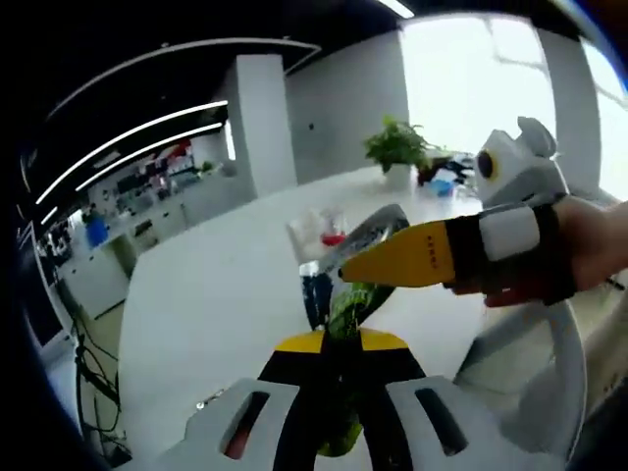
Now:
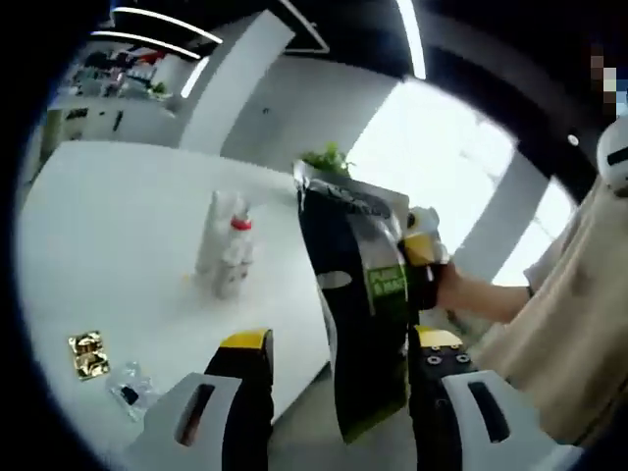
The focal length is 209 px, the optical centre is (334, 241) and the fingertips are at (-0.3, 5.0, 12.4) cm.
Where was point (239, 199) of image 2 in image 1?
[320, 217]
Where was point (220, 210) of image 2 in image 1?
[301, 237]
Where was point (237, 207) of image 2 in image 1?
[320, 225]
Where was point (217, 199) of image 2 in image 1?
[293, 229]
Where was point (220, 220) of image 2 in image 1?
[307, 245]
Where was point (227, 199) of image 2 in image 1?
[304, 224]
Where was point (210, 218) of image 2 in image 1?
[297, 248]
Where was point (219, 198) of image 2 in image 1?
[295, 227]
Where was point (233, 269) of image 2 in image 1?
[342, 284]
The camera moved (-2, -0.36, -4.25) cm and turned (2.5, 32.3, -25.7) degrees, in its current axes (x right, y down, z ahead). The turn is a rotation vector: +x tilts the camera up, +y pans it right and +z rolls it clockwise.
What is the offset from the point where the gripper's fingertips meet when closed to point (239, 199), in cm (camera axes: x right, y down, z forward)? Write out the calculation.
In image 1: (320, 217)
Lens distortion: too large to triangulate
Depth ≈ 30.8 cm
Right of the camera ≈ -15.3 cm
Down from the camera ≈ -6.8 cm
Offset = (right, down, depth) − fingertips = (-15.3, -6.8, 30.8) − (-0.3, 5.0, 12.4) = (-15.0, -11.8, 18.4) cm
Would closing now pinch that exact spot? no
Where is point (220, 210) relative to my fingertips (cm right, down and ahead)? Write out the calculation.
In image 1: (301, 237)
Lens distortion: too large to triangulate
Depth ≈ 27.6 cm
Right of the camera ≈ -17.1 cm
Down from the camera ≈ -4.6 cm
Offset = (right, down, depth) − fingertips = (-17.1, -4.6, 27.6) − (-0.3, 5.0, 12.4) = (-16.8, -9.6, 15.2) cm
Would closing now pinch that exact spot? no
